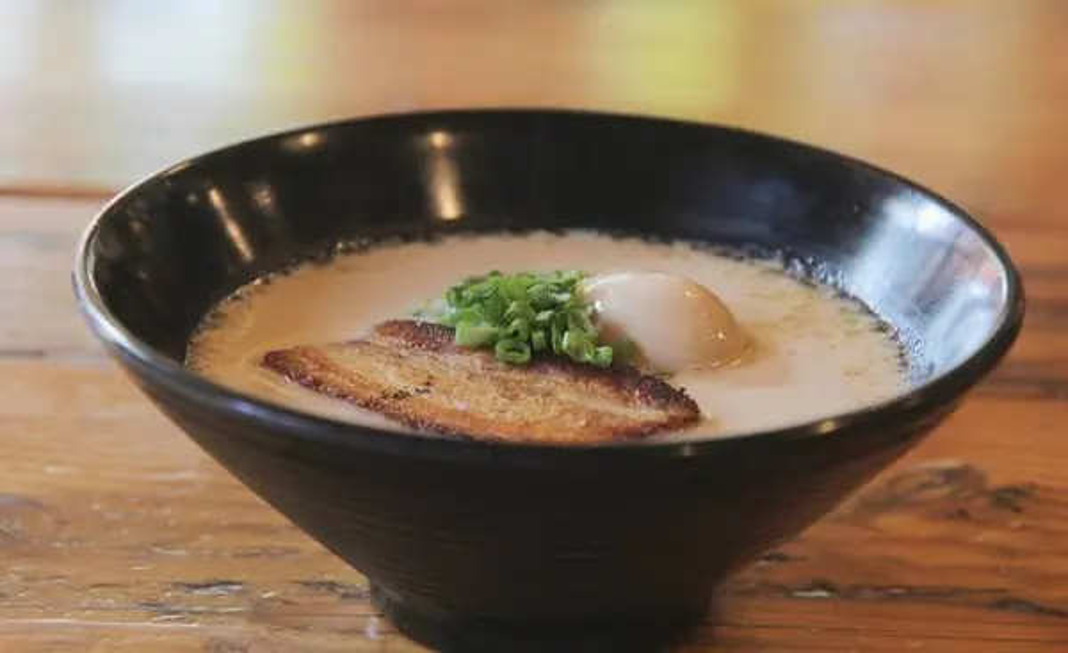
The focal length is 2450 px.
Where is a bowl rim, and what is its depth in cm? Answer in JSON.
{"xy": [534, 456], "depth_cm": 45.6}
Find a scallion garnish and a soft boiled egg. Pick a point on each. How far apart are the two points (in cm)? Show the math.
Scallion garnish: at (524, 317), depth: about 58.0 cm
Soft boiled egg: at (666, 319), depth: about 59.2 cm
Difference across the image: about 3.4 cm
Depth difference = 59.2 - 58.0 = 1.2 cm
Distance = sqrt(difference across the image^2 + depth difference^2) = sqrt(3.4^2 + 1.2^2) = 3.6 cm
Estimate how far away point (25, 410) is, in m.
0.633
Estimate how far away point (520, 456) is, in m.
0.456
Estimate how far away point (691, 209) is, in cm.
66.6
